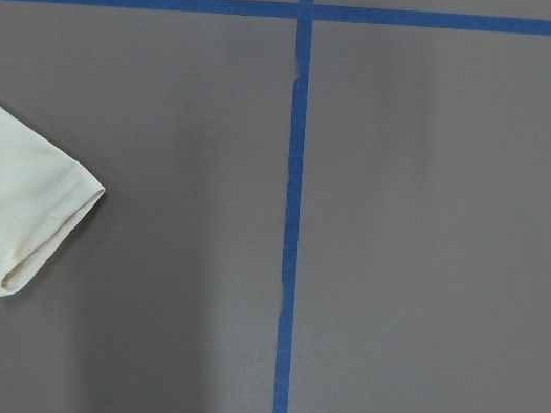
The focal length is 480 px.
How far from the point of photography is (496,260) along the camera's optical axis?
0.329 meters

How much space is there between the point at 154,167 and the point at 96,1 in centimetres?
11.4

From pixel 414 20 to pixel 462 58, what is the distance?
41 millimetres

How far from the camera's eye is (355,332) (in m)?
0.332

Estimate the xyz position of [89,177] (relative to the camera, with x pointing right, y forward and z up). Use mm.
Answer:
(-120, 314, 19)

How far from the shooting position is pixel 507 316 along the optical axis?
0.332 meters

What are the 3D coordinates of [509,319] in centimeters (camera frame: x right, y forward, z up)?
(16.1, 33.2, -7.8)

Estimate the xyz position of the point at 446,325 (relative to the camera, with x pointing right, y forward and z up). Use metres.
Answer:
(0.117, 0.332, -0.082)

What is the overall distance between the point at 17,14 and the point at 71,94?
63mm

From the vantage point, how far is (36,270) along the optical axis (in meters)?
0.319

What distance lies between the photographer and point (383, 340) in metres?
0.332

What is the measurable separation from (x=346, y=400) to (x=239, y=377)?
0.247ft

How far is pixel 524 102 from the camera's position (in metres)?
0.322

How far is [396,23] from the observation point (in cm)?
31.7

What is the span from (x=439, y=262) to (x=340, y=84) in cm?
13.8

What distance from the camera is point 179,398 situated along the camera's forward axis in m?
0.333

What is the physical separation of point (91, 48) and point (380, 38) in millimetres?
190

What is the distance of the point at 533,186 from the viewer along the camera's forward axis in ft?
1.070
